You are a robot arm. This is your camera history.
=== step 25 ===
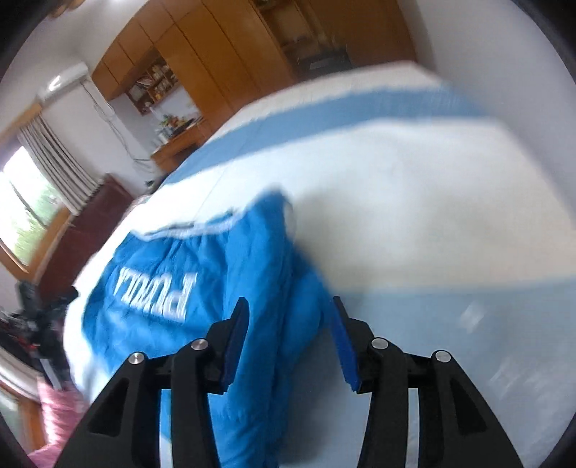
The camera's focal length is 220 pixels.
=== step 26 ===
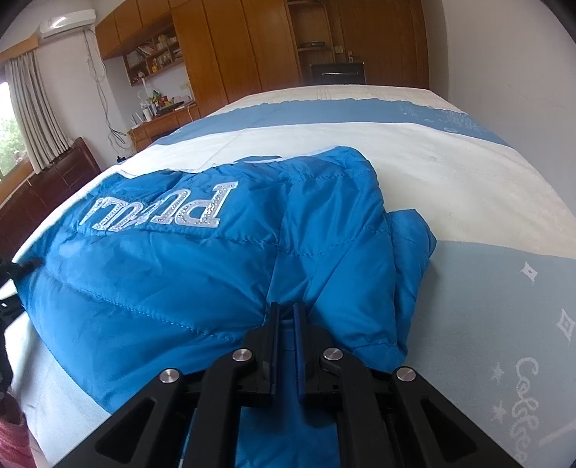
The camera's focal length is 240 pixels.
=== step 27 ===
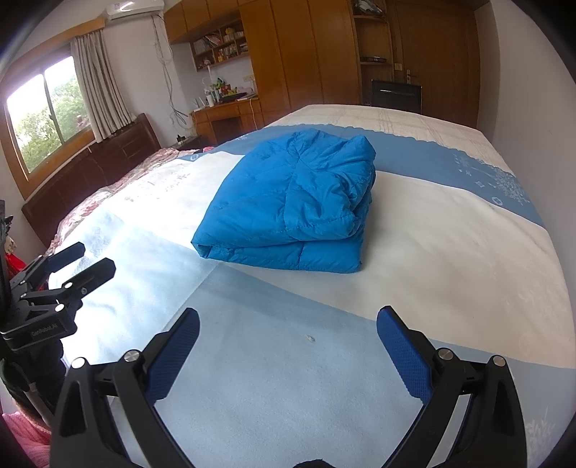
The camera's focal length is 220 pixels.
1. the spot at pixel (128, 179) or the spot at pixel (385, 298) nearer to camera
the spot at pixel (385, 298)
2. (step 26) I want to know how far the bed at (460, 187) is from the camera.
21.7 cm
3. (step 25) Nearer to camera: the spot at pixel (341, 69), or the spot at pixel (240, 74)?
the spot at pixel (341, 69)
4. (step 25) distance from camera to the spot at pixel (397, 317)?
16.2 cm
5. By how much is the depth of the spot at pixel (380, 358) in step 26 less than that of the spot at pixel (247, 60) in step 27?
212.1 cm
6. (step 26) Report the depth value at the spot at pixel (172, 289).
11.4 cm
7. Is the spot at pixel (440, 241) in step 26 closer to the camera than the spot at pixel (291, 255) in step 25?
yes
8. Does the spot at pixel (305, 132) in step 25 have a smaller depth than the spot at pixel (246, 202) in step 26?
no
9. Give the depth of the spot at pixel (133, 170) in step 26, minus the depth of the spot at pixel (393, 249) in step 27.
22.3 cm
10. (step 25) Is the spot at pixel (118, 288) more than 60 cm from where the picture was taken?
no
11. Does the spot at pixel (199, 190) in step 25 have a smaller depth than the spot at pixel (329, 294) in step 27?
no
